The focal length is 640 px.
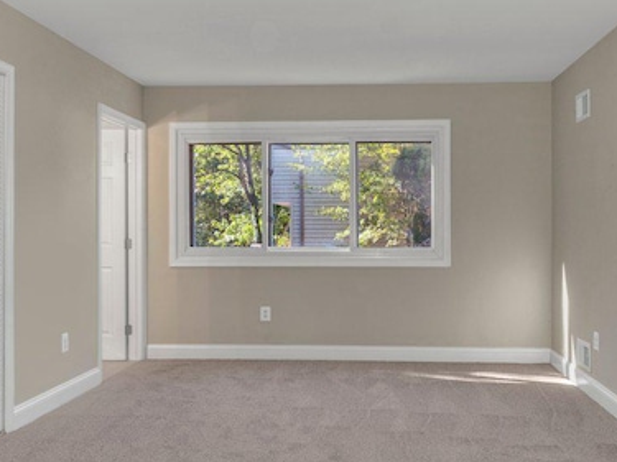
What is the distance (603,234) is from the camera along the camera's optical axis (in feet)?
13.5

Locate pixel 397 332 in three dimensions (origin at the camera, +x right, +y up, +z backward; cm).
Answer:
(79, -91, -559)

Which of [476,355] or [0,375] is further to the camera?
[476,355]

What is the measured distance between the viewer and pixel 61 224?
4.36 m

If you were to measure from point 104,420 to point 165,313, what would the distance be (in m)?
1.94

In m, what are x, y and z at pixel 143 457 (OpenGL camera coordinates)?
(-0.83, -1.15, -3.24)

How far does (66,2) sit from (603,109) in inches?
132

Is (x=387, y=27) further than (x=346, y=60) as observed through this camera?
No

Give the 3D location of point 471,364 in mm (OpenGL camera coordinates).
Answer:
(1408, -1151, -5389)

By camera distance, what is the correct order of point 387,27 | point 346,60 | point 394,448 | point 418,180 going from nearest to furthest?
point 394,448
point 387,27
point 346,60
point 418,180

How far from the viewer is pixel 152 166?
230 inches

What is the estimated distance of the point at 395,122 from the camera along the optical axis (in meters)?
5.61

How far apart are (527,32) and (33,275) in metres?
3.46

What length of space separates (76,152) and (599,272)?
3674mm

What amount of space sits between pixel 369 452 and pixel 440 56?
2.91 metres

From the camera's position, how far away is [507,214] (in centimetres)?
548

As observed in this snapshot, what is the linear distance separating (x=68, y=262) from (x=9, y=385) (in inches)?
37.8

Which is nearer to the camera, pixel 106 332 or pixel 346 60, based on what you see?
pixel 346 60

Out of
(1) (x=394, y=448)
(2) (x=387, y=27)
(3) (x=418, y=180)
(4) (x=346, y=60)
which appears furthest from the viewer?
(3) (x=418, y=180)

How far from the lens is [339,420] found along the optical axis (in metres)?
3.83

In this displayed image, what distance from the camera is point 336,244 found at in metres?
5.75

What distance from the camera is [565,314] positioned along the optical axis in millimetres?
4988

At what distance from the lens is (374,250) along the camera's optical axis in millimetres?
5679
